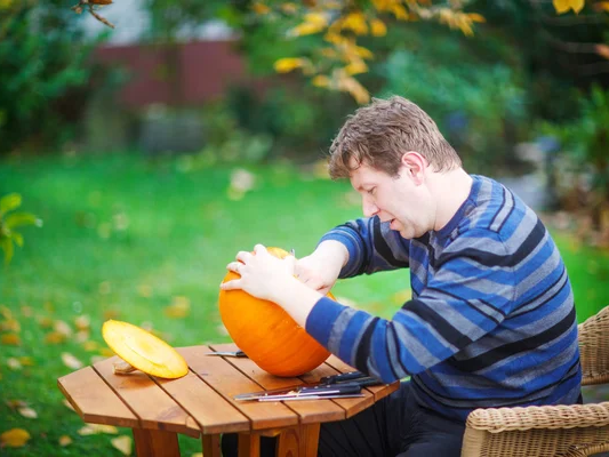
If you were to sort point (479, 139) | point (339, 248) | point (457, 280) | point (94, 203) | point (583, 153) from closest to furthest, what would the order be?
point (457, 280)
point (339, 248)
point (583, 153)
point (94, 203)
point (479, 139)

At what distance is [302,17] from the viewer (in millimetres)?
4598

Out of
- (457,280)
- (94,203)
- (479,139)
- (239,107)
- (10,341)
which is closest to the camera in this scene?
(457,280)

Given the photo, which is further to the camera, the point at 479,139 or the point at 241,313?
the point at 479,139

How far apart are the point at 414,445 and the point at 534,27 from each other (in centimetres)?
684

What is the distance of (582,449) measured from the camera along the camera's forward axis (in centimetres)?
212

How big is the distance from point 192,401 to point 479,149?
8677 millimetres

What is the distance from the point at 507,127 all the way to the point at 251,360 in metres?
8.90

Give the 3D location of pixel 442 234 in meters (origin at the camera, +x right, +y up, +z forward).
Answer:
(0.41, -0.02, 2.24)

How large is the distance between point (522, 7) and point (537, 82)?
3161 mm

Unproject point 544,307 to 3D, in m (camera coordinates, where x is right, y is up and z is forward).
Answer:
(0.68, -0.23, 2.14)

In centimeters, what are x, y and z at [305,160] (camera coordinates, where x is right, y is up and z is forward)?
(2, 110, 1218)

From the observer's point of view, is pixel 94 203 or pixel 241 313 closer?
pixel 241 313

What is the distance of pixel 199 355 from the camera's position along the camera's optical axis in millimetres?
2531

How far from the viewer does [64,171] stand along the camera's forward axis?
10.4 meters

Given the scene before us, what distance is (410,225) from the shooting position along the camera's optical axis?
222 centimetres

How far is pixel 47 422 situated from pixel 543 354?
2549 mm

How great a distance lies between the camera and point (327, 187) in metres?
9.87

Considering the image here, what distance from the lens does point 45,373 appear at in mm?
4317

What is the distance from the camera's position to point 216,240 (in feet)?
24.3

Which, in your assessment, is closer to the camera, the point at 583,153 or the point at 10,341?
the point at 10,341

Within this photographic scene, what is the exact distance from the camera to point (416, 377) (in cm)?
242

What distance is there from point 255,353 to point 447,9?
7.67ft
